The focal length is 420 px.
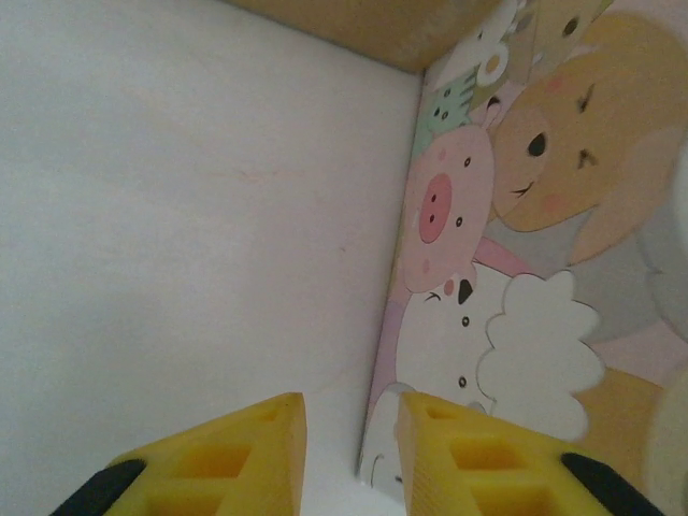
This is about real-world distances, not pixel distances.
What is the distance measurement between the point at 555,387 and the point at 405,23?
0.497ft

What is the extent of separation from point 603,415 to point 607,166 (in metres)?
0.059

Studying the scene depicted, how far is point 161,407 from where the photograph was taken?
0.142 m

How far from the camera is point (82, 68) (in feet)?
0.472

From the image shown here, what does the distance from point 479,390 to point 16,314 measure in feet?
0.461

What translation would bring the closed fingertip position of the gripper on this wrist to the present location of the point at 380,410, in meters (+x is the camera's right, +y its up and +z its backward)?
(0.013, -0.026, -0.075)

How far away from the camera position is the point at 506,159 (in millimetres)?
138

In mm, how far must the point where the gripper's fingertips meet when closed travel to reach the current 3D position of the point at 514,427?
35

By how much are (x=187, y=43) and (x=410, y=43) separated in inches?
3.72

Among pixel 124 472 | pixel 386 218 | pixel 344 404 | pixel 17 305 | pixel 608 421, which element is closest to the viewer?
pixel 124 472

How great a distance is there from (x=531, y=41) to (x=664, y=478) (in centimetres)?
13.3

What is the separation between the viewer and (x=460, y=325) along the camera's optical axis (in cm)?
13.8

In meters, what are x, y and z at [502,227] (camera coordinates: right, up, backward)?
(0.049, 0.009, -0.132)

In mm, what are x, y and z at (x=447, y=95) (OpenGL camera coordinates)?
(46, 72, -187)

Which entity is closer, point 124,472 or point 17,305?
point 124,472

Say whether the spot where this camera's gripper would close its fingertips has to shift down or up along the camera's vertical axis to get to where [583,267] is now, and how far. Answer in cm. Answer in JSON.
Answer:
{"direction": "up", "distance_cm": 3.2}

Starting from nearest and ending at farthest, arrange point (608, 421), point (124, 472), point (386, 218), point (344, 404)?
point (124, 472) < point (608, 421) < point (344, 404) < point (386, 218)

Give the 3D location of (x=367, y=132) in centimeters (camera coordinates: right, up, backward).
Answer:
(1.0, 5.8, -19.8)

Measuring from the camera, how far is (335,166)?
0.187 meters

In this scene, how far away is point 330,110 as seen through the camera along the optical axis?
7.46 inches

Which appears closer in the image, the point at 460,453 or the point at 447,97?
the point at 460,453

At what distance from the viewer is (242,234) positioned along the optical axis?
0.534 ft

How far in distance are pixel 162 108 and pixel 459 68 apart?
0.405 ft

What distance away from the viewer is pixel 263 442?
69 mm

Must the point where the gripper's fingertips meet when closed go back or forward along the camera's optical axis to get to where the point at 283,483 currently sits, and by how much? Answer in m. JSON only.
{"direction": "back", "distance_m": 0.025}

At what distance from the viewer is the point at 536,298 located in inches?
4.46

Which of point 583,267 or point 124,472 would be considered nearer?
point 124,472
